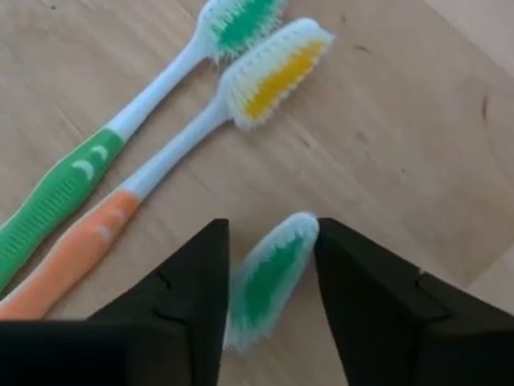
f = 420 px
Input: to reach the green toothbrush located at [93, 166] do the jaws go right? Answer yes or no.
Output: no
Input: How far is the green toothbrush located at [93, 166] beyond where the jaws currently end, along the gripper axis, in m?
Output: 0.006 meters
